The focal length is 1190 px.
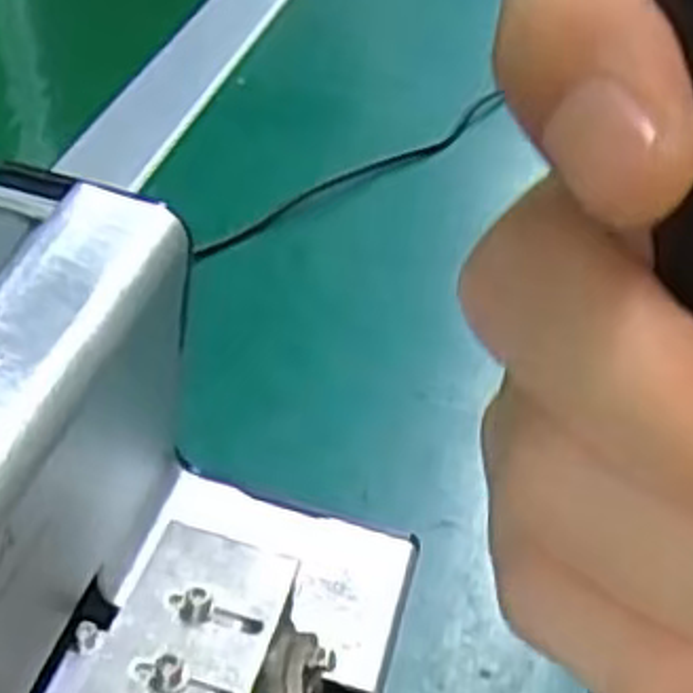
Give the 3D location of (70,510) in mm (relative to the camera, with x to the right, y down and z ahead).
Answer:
(-55, 32, 238)

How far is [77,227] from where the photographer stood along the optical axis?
204mm

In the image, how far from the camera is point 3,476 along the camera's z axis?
16.3cm

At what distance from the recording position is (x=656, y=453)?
5.09 inches

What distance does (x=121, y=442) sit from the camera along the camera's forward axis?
0.25 meters

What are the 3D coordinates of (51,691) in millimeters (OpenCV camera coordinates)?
(-52, 60, 214)

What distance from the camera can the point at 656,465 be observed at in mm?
130

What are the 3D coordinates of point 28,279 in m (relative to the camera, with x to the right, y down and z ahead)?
(-0.052, -0.011, 0.192)

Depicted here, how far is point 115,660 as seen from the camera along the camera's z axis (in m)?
0.19

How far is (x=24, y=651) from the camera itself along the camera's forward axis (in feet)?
0.73

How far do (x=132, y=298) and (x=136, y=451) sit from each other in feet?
0.19

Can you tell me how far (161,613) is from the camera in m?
0.20
